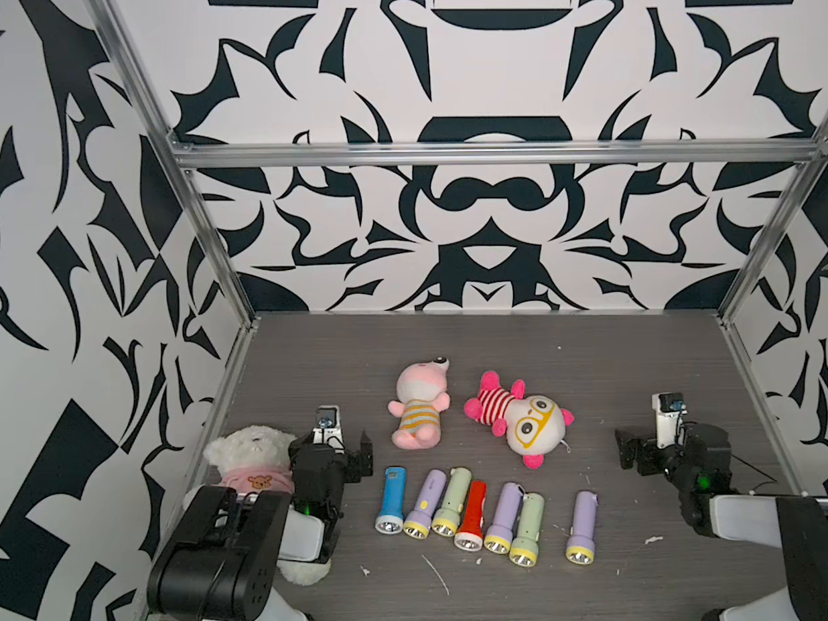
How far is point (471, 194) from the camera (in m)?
1.03
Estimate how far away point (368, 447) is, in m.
0.88
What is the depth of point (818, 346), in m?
0.96
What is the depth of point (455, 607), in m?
0.82
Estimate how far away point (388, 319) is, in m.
1.25
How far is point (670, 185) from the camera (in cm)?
102.0
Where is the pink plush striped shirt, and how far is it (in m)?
(424, 393), 0.995 m
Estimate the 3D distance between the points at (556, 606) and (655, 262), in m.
0.77
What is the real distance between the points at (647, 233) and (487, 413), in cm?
53.3
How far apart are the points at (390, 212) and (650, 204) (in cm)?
53.8
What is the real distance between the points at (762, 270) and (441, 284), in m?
0.73
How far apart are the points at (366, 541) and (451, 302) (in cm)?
60.5
